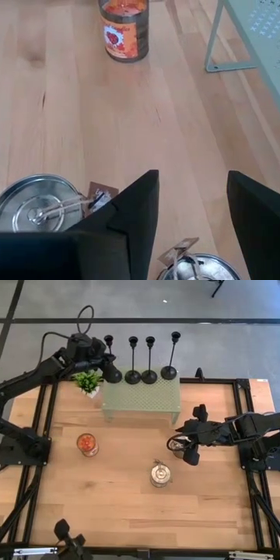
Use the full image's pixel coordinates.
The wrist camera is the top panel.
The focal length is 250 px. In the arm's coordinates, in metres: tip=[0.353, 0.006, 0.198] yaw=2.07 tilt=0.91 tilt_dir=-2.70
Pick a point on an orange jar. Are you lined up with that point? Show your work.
Orange jar: at (125, 29)
Going straight down, the gripper lands at: (166, 251)
Error right in the image ~ -0.071 m
Error up in the image ~ 0.296 m
Image right, in the arm's axes = (cos(yaw), sin(yaw)) = (cos(2.07), sin(2.07)) = (-0.479, 0.878)
Image up, in the arm's axes = (-sin(yaw), cos(yaw)) = (-0.878, -0.479)
Move = error right * image right + error up * image up = -0.071 * (-0.479, 0.878) + 0.296 * (-0.878, -0.479) = (-0.226, -0.204) m
Target = tip + move = (0.353, 0.006) + (-0.226, -0.204) = (0.127, -0.198) m
Distance to move = sqrt((-0.226)**2 + (-0.204)**2) = 0.304 m
Lined up (within 0.02 m)? 0.304 >= 0.02, so no
